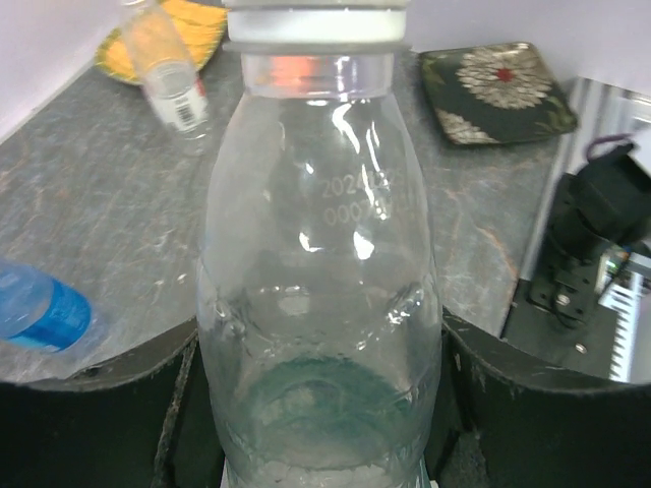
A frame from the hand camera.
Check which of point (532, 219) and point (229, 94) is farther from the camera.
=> Point (229, 94) lies farther out.
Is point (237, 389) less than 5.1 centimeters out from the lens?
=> no
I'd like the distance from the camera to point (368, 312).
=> Roughly 7.8 centimeters.
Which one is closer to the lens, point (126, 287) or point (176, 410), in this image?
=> Pretty sure it's point (176, 410).
